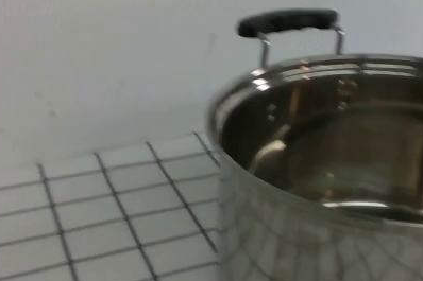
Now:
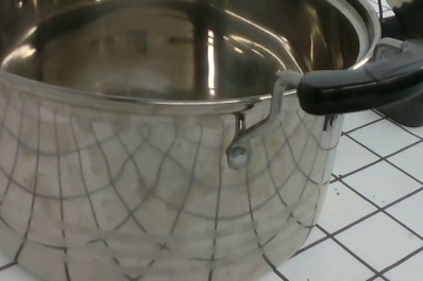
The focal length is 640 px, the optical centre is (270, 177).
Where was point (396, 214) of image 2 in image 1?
out of view
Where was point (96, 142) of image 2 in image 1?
[340, 251]
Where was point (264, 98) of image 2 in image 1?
out of view
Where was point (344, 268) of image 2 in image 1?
out of view
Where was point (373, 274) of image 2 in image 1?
out of view
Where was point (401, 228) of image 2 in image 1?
out of view
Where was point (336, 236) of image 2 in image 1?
out of view
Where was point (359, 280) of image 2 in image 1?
out of view
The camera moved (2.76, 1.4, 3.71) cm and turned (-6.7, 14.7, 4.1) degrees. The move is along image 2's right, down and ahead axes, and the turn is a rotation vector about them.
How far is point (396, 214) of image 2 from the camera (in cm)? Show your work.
Match in image 1: out of view, so can't triangulate
Depth by eye ≈ 41.9 cm
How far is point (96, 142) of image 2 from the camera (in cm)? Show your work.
Match in image 1: (340, 251)
Lens distortion: small
With the camera's turn undone = (340, 251) rotated by (6.7, -14.7, -4.1) degrees = (177, 176)
Disparity in x = 177 - 96 = 81 px
Pixels from centre = 177 - 270 = -93 px
Depth = (focal length * move right - pixels from centre * move ahead) / disparity = (640 * 2.76 - (-93) * 3.71) / 81 = (1766.4 - (-345.03)) / 81 = 2111.43 / 81 = 26.1 cm
